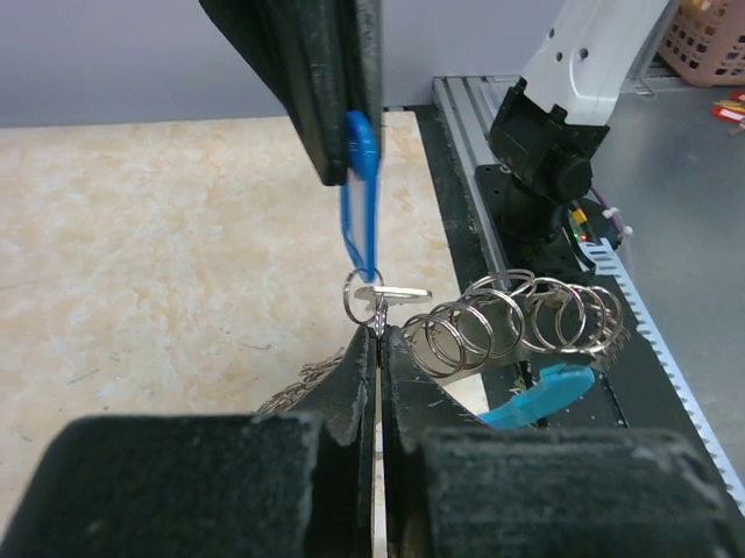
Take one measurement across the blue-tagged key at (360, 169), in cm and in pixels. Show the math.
Real span ≈ 3.9 cm
Endpoints: (357, 268), (362, 113)
Span in pixels = √((362 − 357)² + (268 − 113)²) = 155 px
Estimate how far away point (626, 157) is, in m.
0.563
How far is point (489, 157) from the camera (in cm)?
56.1
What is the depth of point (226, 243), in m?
0.470
